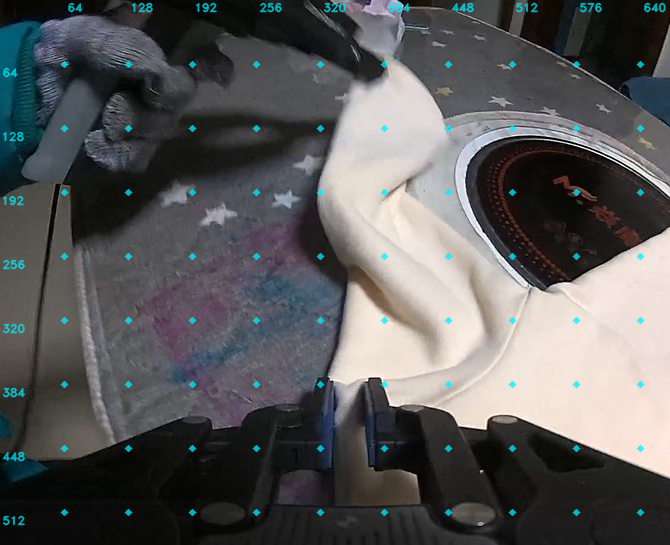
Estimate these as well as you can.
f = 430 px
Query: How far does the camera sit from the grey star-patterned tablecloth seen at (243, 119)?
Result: 331 mm.
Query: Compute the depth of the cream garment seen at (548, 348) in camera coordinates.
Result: 183 mm.
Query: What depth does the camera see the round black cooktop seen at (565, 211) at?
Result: 275 mm.
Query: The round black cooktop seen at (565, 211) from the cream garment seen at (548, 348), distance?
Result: 139 mm.
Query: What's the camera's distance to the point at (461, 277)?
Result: 216 mm.
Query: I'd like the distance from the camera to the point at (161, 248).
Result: 229 mm.
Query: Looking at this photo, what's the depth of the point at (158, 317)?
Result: 197 mm.
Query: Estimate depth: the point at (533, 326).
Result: 190 mm.
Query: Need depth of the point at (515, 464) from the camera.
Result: 67 mm.
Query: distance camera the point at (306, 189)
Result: 267 mm.
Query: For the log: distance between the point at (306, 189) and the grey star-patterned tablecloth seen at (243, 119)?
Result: 114 mm.
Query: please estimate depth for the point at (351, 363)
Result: 178 mm.
